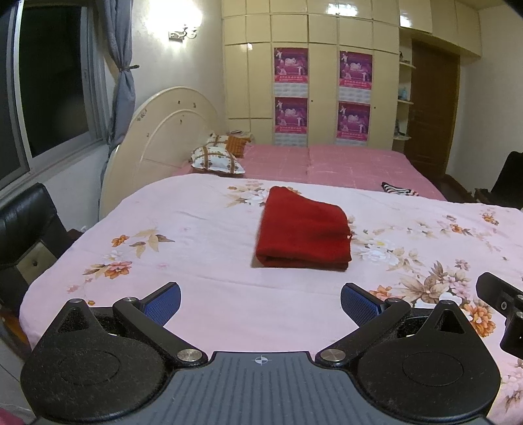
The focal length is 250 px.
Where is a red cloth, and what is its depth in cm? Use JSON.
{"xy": [302, 229], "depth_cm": 58.9}
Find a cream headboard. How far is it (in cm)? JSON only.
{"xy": [157, 144], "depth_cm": 146.3}
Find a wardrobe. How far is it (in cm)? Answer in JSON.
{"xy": [311, 65], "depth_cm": 228.5}
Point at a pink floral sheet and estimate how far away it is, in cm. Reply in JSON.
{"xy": [202, 241], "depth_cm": 60.8}
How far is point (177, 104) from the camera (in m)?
1.621
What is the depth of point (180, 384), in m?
0.049
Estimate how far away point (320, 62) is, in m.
2.246
